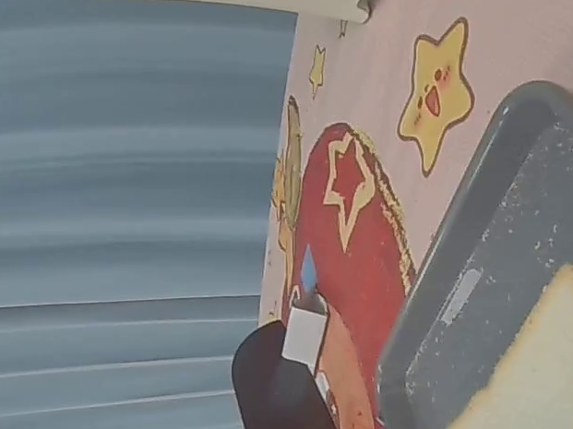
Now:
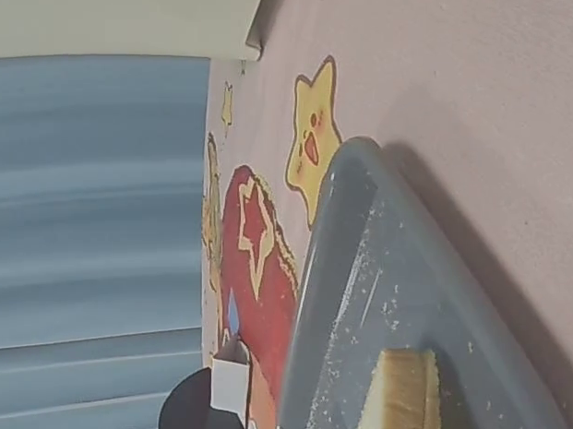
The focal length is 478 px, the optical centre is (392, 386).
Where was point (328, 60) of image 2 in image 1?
[459, 21]
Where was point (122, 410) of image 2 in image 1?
[163, 372]
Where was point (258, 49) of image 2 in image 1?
[367, 12]
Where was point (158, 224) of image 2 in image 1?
[214, 191]
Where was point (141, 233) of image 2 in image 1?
[197, 199]
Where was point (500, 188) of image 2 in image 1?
out of view
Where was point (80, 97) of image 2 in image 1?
[146, 60]
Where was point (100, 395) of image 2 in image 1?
[143, 356]
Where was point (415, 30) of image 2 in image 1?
out of view
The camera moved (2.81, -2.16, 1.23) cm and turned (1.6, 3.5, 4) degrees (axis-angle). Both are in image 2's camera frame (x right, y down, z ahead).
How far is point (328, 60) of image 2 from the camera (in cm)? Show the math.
Same point in image 1: (459, 21)
Lens distortion: too large to triangulate
Estimated depth ≈ 14.5 cm
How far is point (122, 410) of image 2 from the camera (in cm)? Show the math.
Same point in image 1: (163, 372)
Lens distortion: too large to triangulate
Estimated depth ≈ 128.7 cm
